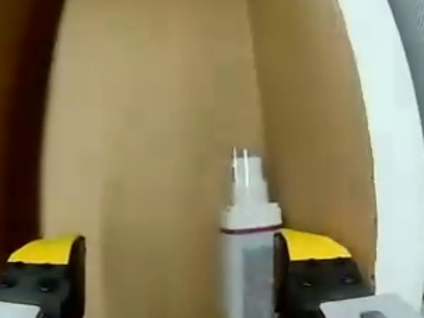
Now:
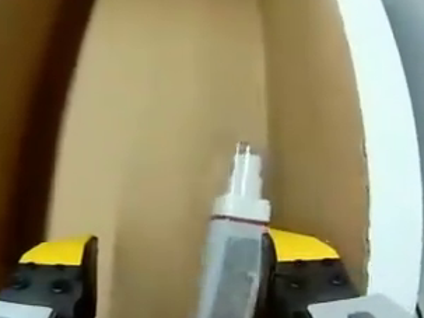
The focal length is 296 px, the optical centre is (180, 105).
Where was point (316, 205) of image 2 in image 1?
[319, 225]
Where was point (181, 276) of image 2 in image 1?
[181, 293]
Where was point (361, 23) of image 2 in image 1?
[357, 0]
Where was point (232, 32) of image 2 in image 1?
[218, 23]
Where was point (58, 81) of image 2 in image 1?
[32, 98]
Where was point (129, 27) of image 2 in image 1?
[103, 28]
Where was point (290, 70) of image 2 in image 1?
[284, 68]
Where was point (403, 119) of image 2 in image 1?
[405, 103]
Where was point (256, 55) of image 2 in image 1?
[245, 46]
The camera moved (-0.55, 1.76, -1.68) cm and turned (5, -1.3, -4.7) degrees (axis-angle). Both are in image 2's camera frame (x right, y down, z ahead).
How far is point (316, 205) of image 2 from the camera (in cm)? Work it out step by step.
In image 1: (319, 225)
Lens distortion: too large to triangulate
Depth by eye ≈ 11.1 cm
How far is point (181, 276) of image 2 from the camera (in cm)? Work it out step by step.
In image 1: (181, 293)
Lens distortion: too large to triangulate
Depth by eye ≈ 14.1 cm
